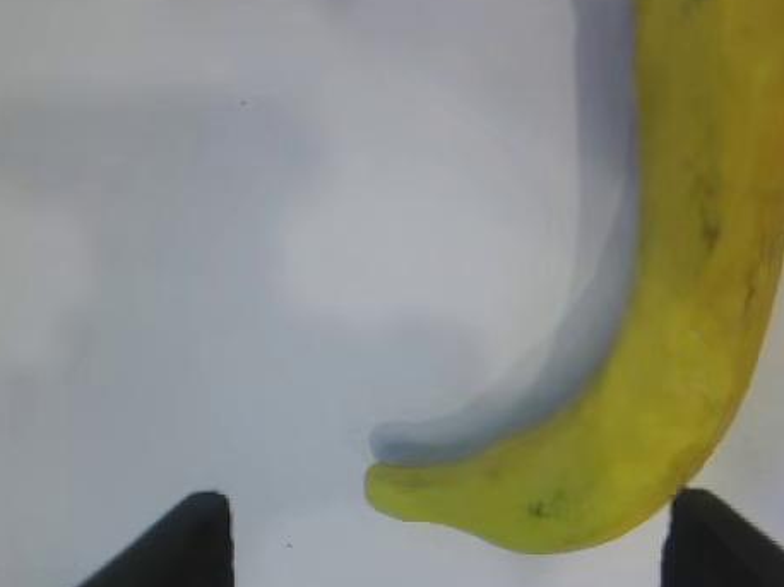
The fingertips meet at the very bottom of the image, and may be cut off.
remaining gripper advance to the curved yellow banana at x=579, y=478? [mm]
Something like 79 millimetres.
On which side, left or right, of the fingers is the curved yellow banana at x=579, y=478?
I'd say right.
